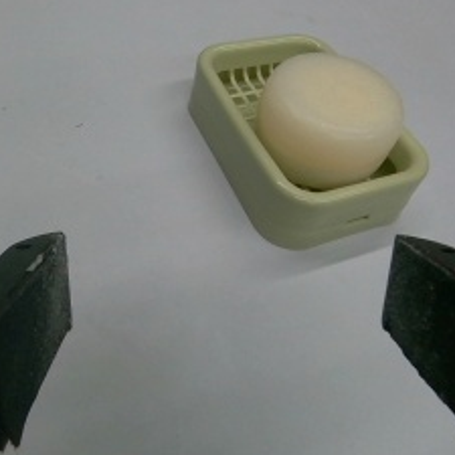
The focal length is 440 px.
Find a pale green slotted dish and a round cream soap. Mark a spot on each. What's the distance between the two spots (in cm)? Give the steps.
Pale green slotted dish: at (239, 174), depth ≈ 21.6 cm
Round cream soap: at (328, 118), depth ≈ 18.9 cm
Gap in the image plane ≈ 4.1 cm
Depth gap = 21.6 - 18.9 = 2.7 cm
Straight-line distance = √(gap in the image plane² + depth gap²) = √(4.1² + 2.7²) = 4.9 cm
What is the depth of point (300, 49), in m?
0.26
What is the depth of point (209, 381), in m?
0.17
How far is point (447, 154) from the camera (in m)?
0.26
